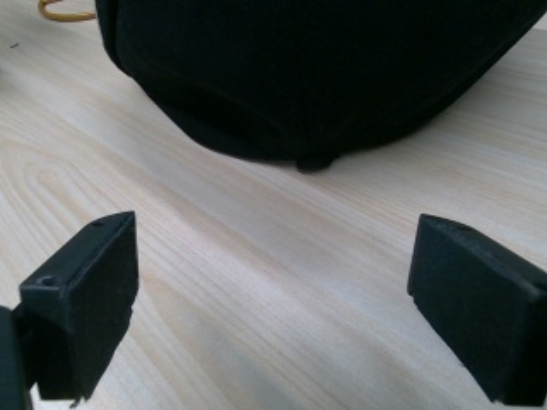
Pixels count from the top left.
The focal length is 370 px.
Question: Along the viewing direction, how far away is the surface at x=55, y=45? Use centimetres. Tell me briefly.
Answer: In this image, the depth of the surface at x=55, y=45 is roughly 30.7 cm.

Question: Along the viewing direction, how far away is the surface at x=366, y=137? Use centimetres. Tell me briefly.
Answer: In this image, the depth of the surface at x=366, y=137 is roughly 16.9 cm.

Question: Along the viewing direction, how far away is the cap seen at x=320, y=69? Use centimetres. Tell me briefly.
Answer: In this image, the depth of the cap seen at x=320, y=69 is roughly 13.0 cm.

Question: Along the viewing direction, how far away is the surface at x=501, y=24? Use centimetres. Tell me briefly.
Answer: In this image, the depth of the surface at x=501, y=24 is roughly 13.7 cm.

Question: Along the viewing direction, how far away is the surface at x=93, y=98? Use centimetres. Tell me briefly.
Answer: In this image, the depth of the surface at x=93, y=98 is roughly 24.1 cm.

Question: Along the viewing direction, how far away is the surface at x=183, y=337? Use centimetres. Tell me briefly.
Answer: In this image, the depth of the surface at x=183, y=337 is roughly 12.8 cm.

